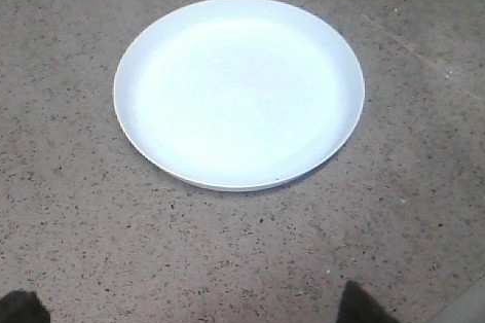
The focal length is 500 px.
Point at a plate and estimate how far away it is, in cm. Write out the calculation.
Location: (238, 91)
Endpoints: (113, 94), (363, 94)
Size in pixels = 363 - 113 = 250 px
True size ≈ 18.2 cm
Depth = focal length × true size / size in pixels = 500 × 18.2 / 250 = 36.4 cm
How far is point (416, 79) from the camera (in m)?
0.389
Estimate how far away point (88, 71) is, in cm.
41.3
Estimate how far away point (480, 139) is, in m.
0.360
